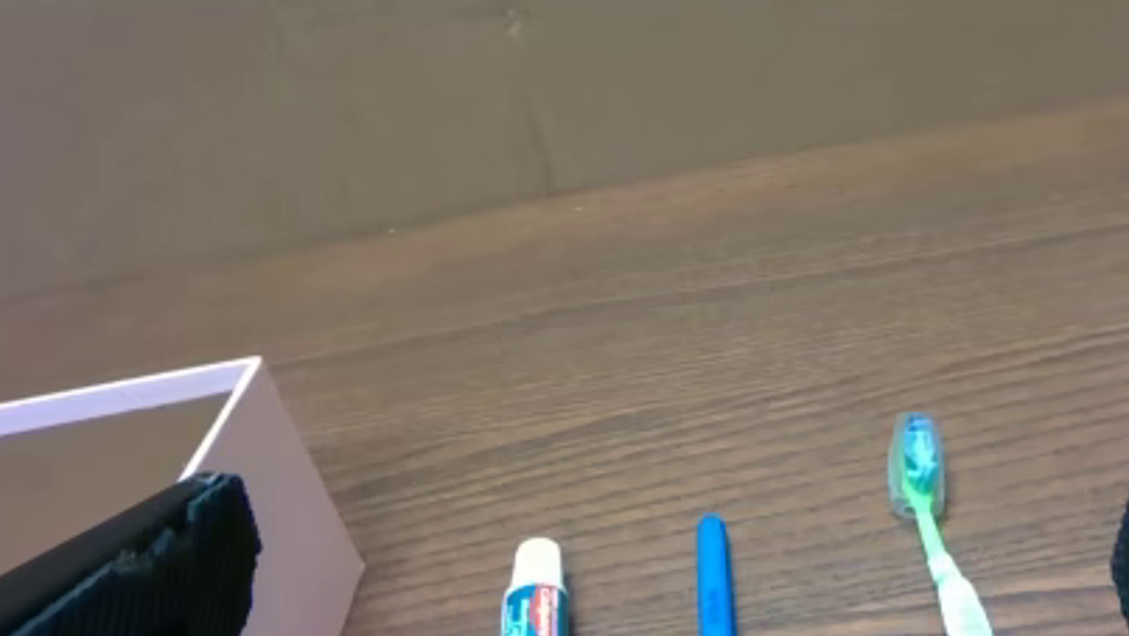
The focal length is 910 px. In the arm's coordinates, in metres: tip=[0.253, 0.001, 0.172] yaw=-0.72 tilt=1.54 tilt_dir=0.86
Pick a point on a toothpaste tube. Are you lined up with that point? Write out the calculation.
Toothpaste tube: pixel (533, 620)
Going straight down, the gripper lands: below the image
Gap right in the image ≈ -0.079 m
Gap up in the image ≈ 0.131 m
Image right, in the arm's axes = (cos(yaw), sin(yaw)) = (cos(-0.72), sin(-0.72)) = (0.752, -0.659)
Image up, in the arm's axes = (-sin(yaw), cos(yaw)) = (0.659, 0.752)
Move = gap right * image right + gap up * image up = -0.079 * (0.752, -0.659) + 0.131 * (0.659, 0.752) = (0.027, 0.151) m
Target = tip + move = (0.253, 0.001) + (0.027, 0.151) = (0.280, 0.152) m
Length of the move = sqrt(0.027^2 + 0.151^2) = 0.153 m
Lined up (within 0.02 m)? 0.153 >= 0.02, so no
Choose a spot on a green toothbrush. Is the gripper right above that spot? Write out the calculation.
Green toothbrush: pixel (945, 564)
Going straight down, the gripper lands: below the image
Gap right in the image ≈ 0.054 m
Gap up in the image ≈ 0.140 m
Image right, in the arm's axes = (cos(yaw), sin(yaw)) = (cos(-0.72), sin(-0.72)) = (0.752, -0.659)
Image up, in the arm's axes = (-sin(yaw), cos(yaw)) = (0.659, 0.752)
Move = gap right * image right + gap up * image up = 0.054 * (0.752, -0.659) + 0.140 * (0.659, 0.752) = (0.133, 0.070) m
Target = tip + move = (0.253, 0.001) + (0.133, 0.070) = (0.386, 0.071) m
Length of the move = sqrt(0.133^2 + 0.070^2) = 0.150 m
Lined up (within 0.02 m)? 0.150 >= 0.02, so no
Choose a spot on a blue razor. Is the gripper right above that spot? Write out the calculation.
Blue razor: pixel (715, 598)
Going straight down, the gripper lands: below the image
Gap right in the image ≈ -0.021 m
Gap up in the image ≈ 0.136 m
Image right, in the arm's axes = (cos(yaw), sin(yaw)) = (cos(-0.72), sin(-0.72)) = (0.752, -0.659)
Image up, in the arm's axes = (-sin(yaw), cos(yaw)) = (0.659, 0.752)
Move = gap right * image right + gap up * image up = -0.021 * (0.752, -0.659) + 0.136 * (0.659, 0.752) = (0.074, 0.116) m
Target = tip + move = (0.253, 0.001) + (0.074, 0.116) = (0.327, 0.117) m
Length of the move = sqrt(0.074^2 + 0.116^2) = 0.138 m
Lined up (within 0.02 m)? 0.138 >= 0.02, so no
